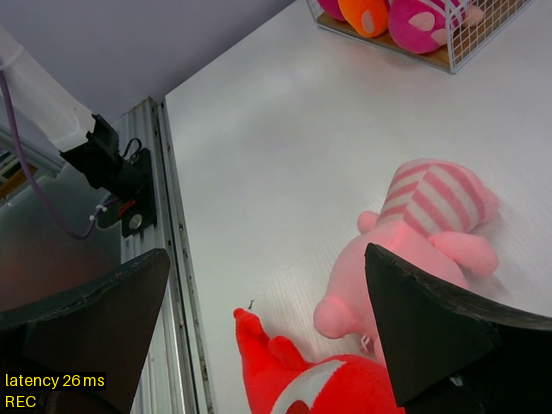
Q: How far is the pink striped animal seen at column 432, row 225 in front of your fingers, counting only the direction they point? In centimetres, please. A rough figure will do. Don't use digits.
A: Nine centimetres.
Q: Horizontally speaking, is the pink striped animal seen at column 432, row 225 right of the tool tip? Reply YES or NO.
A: YES.
